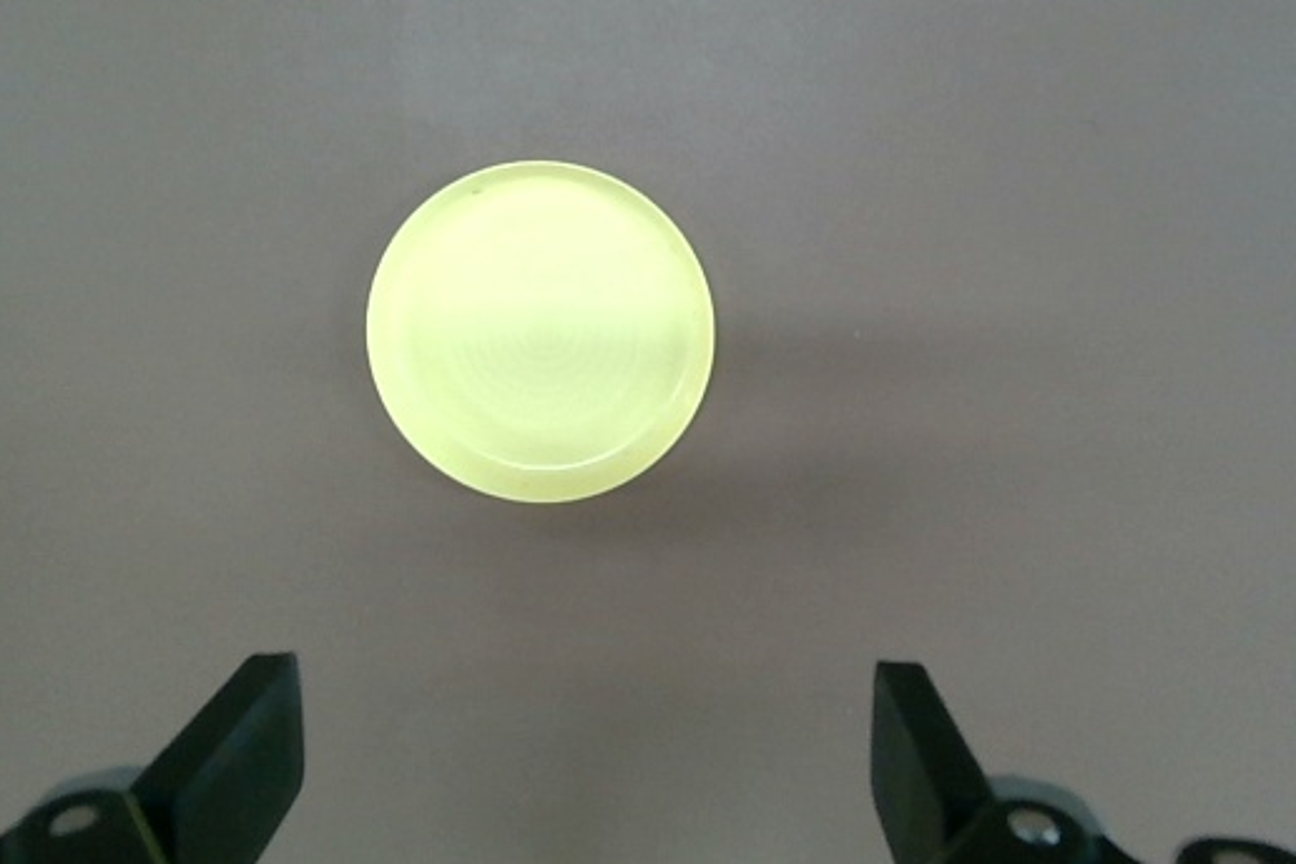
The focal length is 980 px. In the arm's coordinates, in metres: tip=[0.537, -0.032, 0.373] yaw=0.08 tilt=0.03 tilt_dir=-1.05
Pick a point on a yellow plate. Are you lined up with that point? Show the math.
Yellow plate: at (538, 300)
Where the gripper would land: (625, 340)
Offset right in the picture ≈ -0.047 m
Offset up in the picture ≈ 0.023 m
Picture right, in the arm's axes = (cos(yaw), sin(yaw)) = (cos(0.08), sin(0.08)) = (0.997, 0.080)
Picture up, in the arm's axes = (-sin(yaw), cos(yaw)) = (-0.080, 0.997)
Move = offset right × picture right + offset up × picture up = -0.047 × (0.997, 0.080) + 0.023 × (-0.080, 0.997) = (-0.049, 0.019) m
Target = tip + move = (0.537, -0.032) + (-0.049, 0.019) = (0.488, -0.013) m
Length of the move = √((-0.049)² + 0.019²) = 0.053 m
Lined up (within 0.02 m)? 0.053 ≥ 0.02, so no
